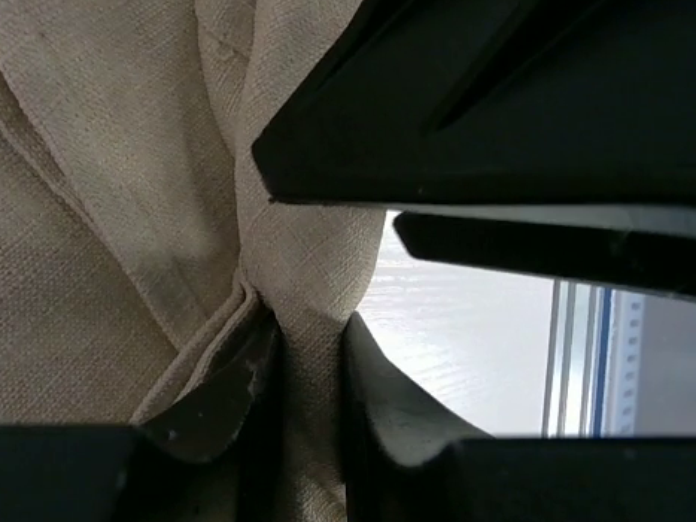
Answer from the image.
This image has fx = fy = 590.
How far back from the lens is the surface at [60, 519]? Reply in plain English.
It's 31 millimetres away.
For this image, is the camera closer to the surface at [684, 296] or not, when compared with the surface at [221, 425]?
no
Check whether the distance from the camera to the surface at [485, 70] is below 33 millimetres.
no
